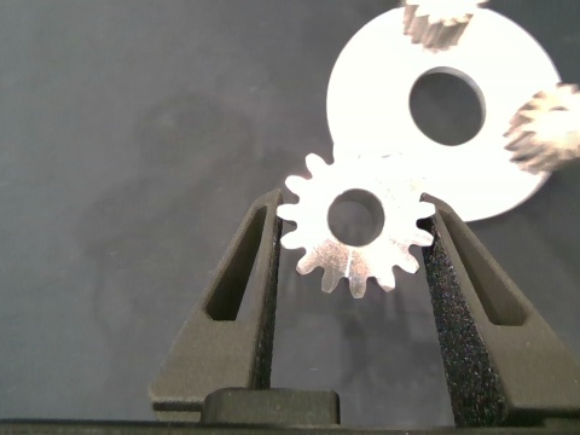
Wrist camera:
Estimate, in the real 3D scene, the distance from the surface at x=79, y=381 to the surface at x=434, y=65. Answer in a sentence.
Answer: The surface at x=79, y=381 and the surface at x=434, y=65 are 27.0cm apart.
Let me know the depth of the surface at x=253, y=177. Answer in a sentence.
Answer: The distance from the camera to the surface at x=253, y=177 is 23.1cm.
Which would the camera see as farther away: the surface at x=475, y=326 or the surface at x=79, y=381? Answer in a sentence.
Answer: Of the surface at x=475, y=326 and the surface at x=79, y=381, the one farther from the camera is the surface at x=79, y=381.
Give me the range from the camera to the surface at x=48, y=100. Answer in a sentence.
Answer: Looking through the camera, the surface at x=48, y=100 is about 24.3cm away.
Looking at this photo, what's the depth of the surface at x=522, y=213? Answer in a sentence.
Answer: The camera is separated from the surface at x=522, y=213 by 22.2cm.
